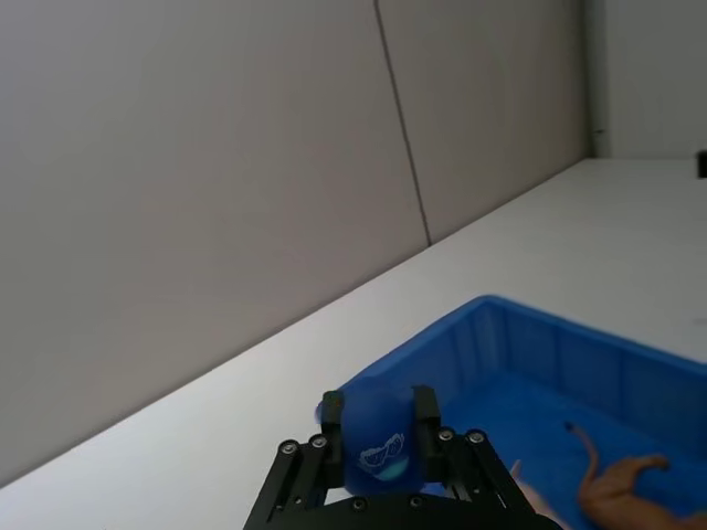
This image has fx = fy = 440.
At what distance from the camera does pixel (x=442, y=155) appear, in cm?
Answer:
Its depth is about 64.9 centimeters.
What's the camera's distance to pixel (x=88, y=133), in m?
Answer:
Around 0.400 meters.
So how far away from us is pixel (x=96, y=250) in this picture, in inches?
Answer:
16.4 inches, roughly.
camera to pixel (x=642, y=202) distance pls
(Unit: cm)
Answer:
59.8 centimeters, roughly.
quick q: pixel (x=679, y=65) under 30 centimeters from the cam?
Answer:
no
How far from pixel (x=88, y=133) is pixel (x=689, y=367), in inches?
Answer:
That's roughly 19.5 inches.
